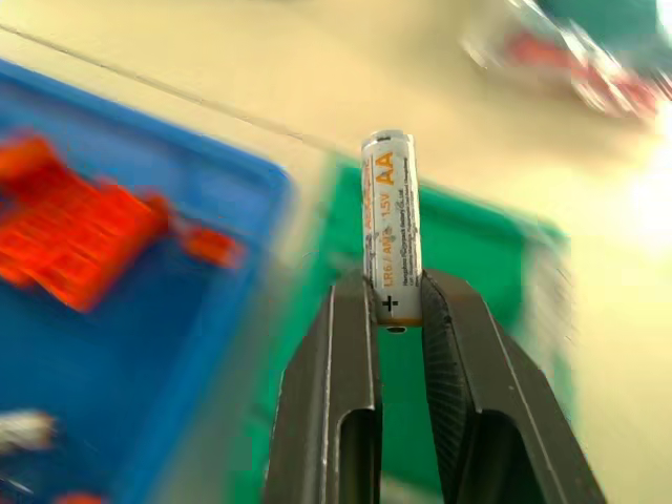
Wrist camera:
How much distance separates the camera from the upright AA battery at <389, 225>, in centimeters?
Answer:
Approximately 9.8 centimeters.
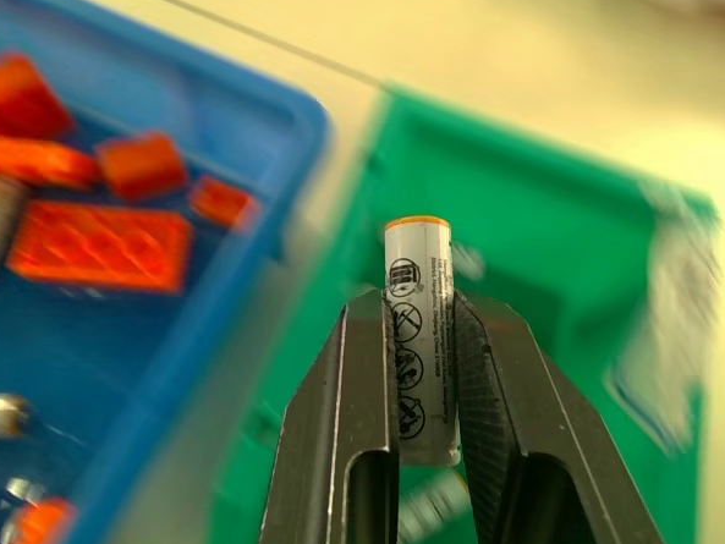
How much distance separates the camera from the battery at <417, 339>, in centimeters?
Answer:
Approximately 8.9 centimeters.
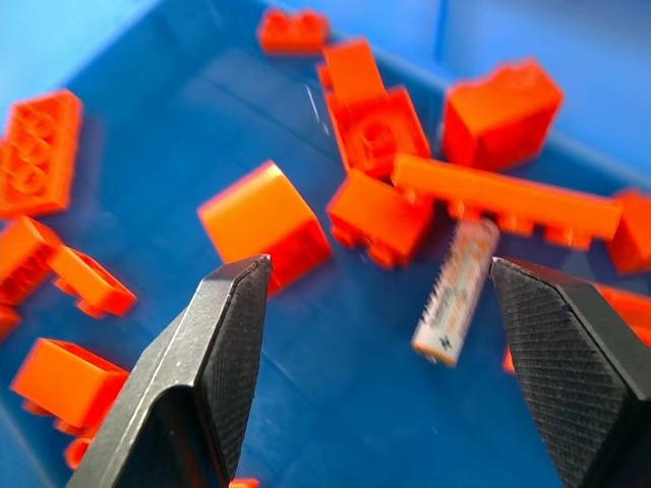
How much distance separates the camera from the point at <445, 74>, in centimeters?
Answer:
Approximately 16.7 centimeters.
